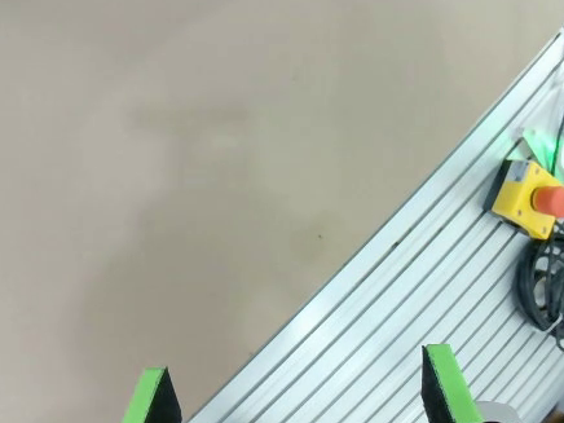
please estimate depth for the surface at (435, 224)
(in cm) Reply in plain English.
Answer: From the viewpoint of this photo, the surface at (435, 224) is 54.6 cm away.
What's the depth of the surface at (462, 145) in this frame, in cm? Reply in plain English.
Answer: The surface at (462, 145) appears at a camera distance of 54.4 cm.
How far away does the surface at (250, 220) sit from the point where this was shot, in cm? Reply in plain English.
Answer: Measured from the camera, the surface at (250, 220) is 34.9 cm away.
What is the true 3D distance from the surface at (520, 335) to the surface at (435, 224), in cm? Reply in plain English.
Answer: Between the surface at (520, 335) and the surface at (435, 224), the distance is 23.4 cm.
